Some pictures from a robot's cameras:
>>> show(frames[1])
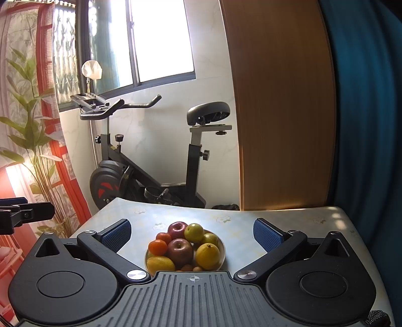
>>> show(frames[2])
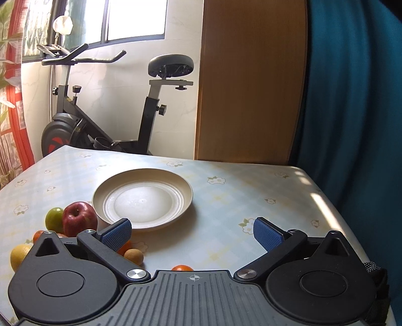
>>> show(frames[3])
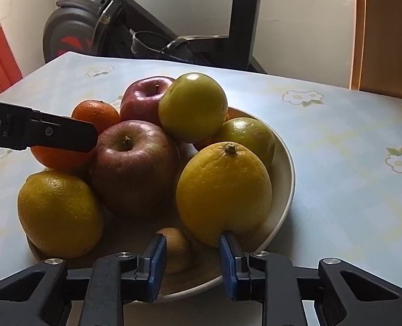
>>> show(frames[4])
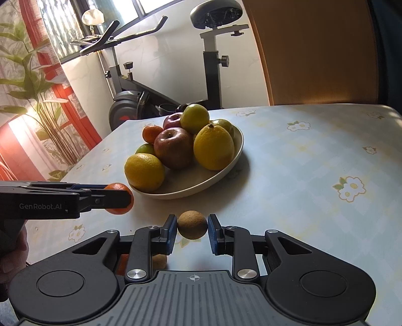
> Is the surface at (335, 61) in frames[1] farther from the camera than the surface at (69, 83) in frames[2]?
no
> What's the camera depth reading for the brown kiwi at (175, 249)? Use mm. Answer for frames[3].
162
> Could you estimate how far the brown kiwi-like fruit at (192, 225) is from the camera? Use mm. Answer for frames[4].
135
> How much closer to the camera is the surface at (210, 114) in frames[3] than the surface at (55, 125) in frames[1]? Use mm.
548
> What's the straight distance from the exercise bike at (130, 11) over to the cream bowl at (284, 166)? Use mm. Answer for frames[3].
787
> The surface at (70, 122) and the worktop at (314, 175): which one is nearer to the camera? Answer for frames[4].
worktop at (314, 175)
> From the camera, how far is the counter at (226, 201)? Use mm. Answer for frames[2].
380
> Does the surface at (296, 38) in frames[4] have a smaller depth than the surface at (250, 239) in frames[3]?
no
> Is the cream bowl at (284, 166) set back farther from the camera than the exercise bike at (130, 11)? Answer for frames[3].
no
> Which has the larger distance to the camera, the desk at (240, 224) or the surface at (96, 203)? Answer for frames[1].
surface at (96, 203)
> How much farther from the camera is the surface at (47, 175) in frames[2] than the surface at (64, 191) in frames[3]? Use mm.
245
